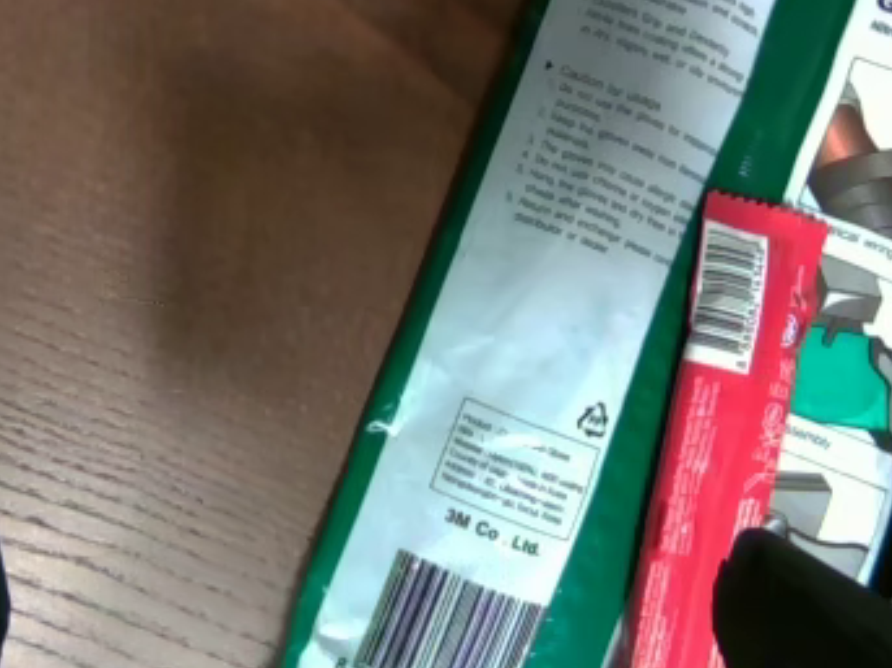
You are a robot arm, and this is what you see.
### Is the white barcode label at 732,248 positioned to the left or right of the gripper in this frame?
Right

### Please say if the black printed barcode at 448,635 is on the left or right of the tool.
Right

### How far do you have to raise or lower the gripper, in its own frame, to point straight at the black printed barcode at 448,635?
0.085 meters down

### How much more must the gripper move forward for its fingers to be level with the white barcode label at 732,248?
Around 0.107 meters

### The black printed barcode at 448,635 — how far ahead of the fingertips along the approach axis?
Around 0.065 meters

